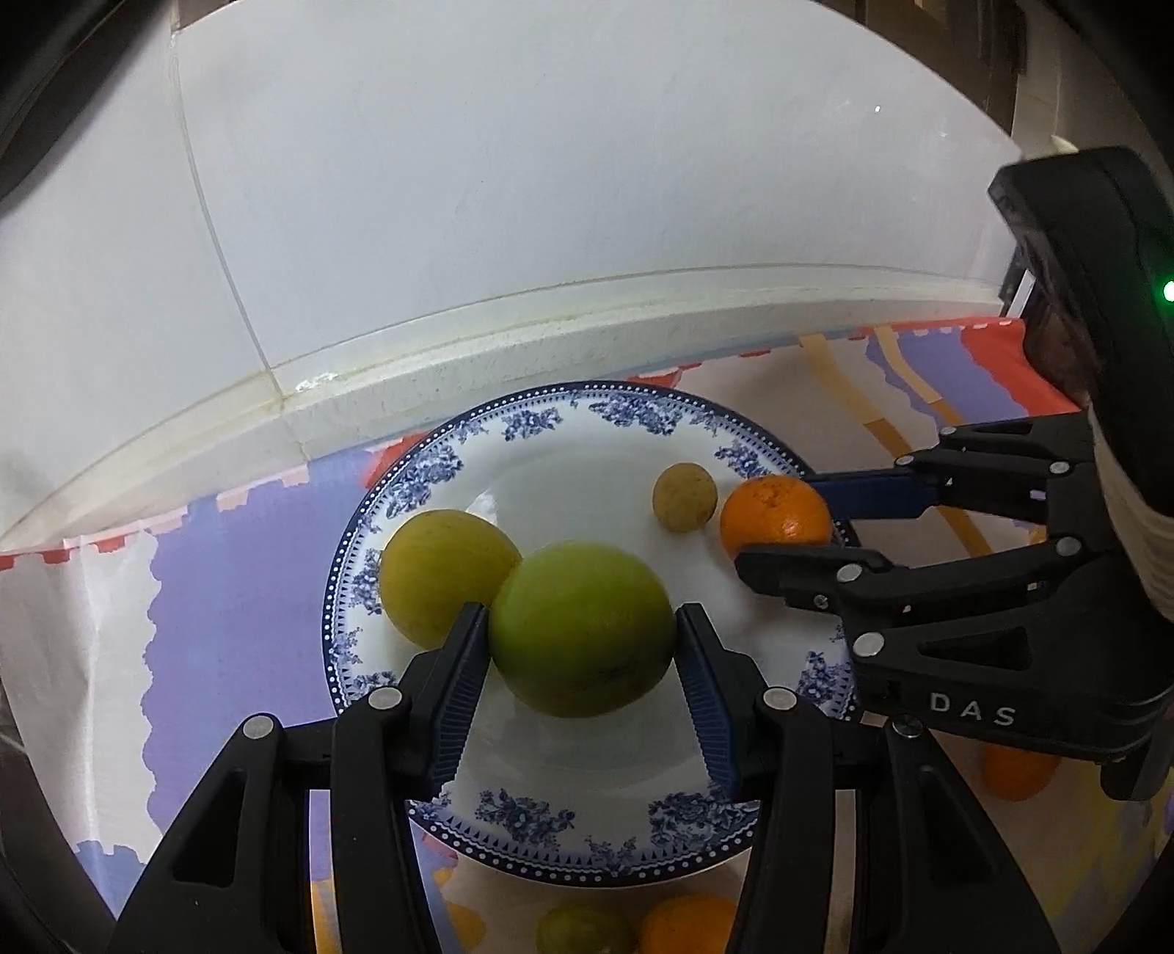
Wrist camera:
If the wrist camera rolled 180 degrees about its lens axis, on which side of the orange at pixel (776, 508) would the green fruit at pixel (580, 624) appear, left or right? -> right
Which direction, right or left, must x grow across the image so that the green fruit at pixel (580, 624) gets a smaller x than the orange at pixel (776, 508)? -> right
